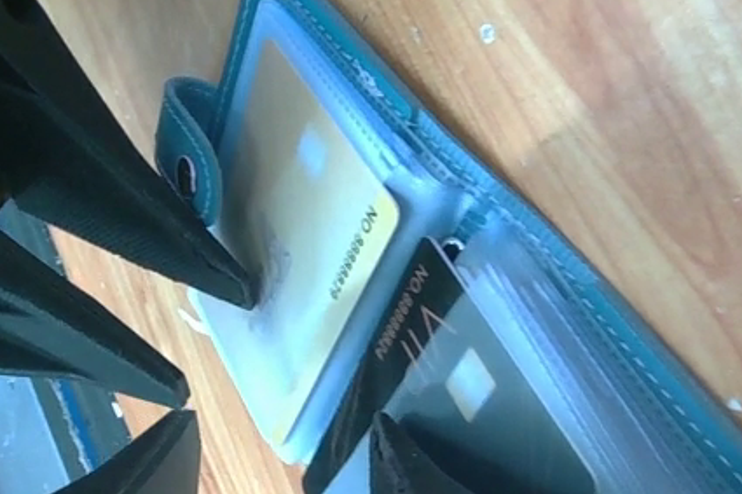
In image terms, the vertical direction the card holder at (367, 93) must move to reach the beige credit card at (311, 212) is down.
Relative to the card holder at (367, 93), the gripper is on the left.
